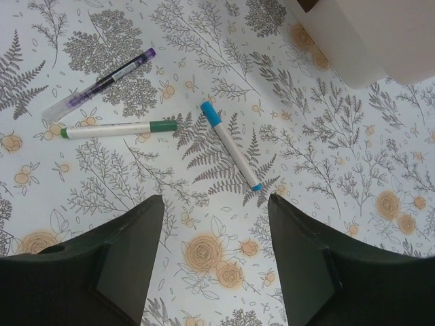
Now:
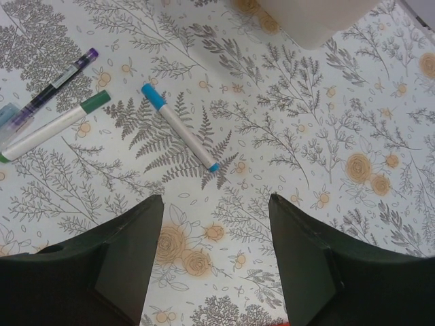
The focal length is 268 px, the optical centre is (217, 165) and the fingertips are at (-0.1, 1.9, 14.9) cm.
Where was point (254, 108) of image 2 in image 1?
[299, 136]
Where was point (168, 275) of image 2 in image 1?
[201, 283]
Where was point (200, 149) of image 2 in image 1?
[247, 168]
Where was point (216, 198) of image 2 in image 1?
[255, 216]
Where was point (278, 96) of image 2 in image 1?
[321, 128]
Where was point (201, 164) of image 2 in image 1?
[245, 182]
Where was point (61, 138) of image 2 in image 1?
[123, 141]
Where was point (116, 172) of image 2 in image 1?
[167, 179]
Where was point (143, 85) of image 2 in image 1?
[203, 102]
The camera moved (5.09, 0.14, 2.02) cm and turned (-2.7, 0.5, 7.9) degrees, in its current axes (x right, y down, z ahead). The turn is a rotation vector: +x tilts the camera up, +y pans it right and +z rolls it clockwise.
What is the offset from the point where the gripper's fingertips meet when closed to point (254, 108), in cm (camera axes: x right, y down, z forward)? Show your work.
In image 1: (299, 136)
Lens distortion: small
Without the rotation = (299, 136) rotated by (2.7, -0.5, -7.9) degrees = (291, 112)
Shift in x = 291 - 254 = 37 px
Pixels from centre = 291 - 217 = 74 px
Depth = (focal length * move right - pixels from centre * move ahead) / shift = (268 * 5.09 - 74 * 2.02) / 37 = (1364.12 - 149.48) / 37 = 1214.64 / 37 = 32.8 cm
Right of the camera = (x - centre x) * depth / focal length = (254 - 217) * 32.8 / 268 = 4.5 cm
Down from the camera = (y - centre y) * depth / focal length = (108 - 165) * 32.8 / 268 = -7.0 cm
From the fingertips = (right, down, depth) - fingertips = (4.5, -7.0, 32.8) - (-0.1, 1.9, 14.9) = (4.6, -8.9, 17.9) cm
Between the fingers? no
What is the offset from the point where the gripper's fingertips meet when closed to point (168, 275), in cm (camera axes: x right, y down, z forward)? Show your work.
In image 1: (201, 283)
Lens distortion: small
Without the rotation = (201, 283) rotated by (2.7, -0.5, -7.9) degrees = (214, 269)
Shift in x = 214 - 168 = 46 px
Pixels from centre = 214 - 217 = -3 px
Depth = (focal length * move right - pixels from centre * move ahead) / shift = (268 * 5.09 - (-3) * 2.02) / 46 = (1364.12 - (-6.06)) / 46 = 1370.18 / 46 = 29.8 cm
Right of the camera ≈ -5.6 cm
Down from the camera ≈ 12.3 cm
From the fingertips = (right, down, depth) - fingertips = (-5.6, 12.3, 29.8) - (-0.1, 1.9, 14.9) = (-5.5, 10.4, 14.9) cm
Between the fingers? no
